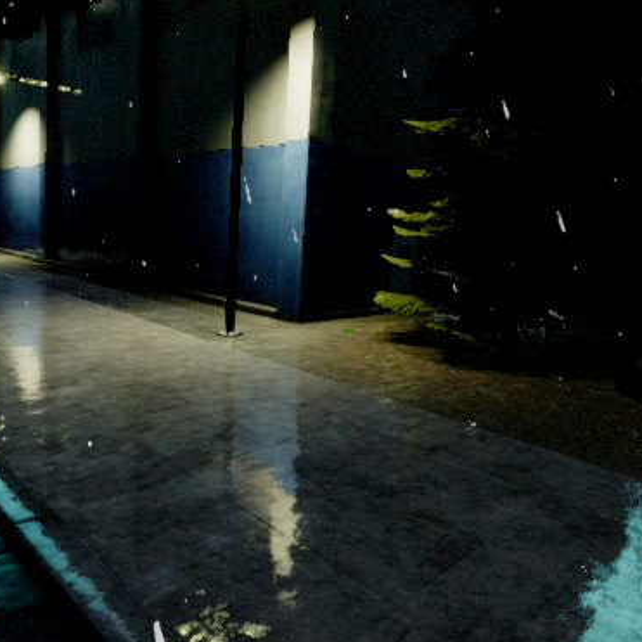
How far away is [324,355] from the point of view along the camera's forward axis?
12277 millimetres

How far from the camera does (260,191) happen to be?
57.7ft

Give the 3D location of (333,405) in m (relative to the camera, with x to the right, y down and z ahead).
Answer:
(0.22, 1.24, 8.48)

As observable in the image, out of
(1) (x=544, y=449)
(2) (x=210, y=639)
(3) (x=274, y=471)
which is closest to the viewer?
(2) (x=210, y=639)

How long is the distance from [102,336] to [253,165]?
311 inches

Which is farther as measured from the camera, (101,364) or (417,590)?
(101,364)

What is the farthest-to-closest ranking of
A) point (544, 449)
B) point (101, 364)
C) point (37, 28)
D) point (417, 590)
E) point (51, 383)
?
1. point (37, 28)
2. point (101, 364)
3. point (51, 383)
4. point (544, 449)
5. point (417, 590)

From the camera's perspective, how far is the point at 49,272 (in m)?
26.0

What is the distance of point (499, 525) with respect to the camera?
5.24 metres

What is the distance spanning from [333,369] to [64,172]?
23782 mm

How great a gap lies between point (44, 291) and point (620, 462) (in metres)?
17.6

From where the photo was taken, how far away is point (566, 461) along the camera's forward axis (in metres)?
6.71

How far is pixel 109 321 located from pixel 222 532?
1042 cm

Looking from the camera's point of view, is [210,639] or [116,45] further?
[116,45]

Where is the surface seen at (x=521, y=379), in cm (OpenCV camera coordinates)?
(405, 115, 1092)

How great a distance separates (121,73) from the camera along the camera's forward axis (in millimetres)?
23785

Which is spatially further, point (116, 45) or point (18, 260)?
point (18, 260)

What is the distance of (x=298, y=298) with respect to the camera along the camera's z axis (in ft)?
52.3

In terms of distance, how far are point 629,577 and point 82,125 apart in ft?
95.0

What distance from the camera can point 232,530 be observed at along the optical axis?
5079mm

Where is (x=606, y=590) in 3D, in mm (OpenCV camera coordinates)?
(2228, 2075, 4321)

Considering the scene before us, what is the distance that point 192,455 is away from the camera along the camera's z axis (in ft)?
21.6

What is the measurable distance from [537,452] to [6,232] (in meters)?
37.6
